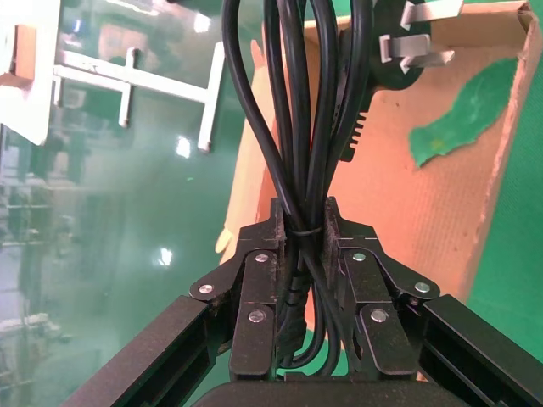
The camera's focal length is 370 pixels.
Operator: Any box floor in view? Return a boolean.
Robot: True
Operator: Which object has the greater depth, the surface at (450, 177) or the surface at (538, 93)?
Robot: The surface at (450, 177)
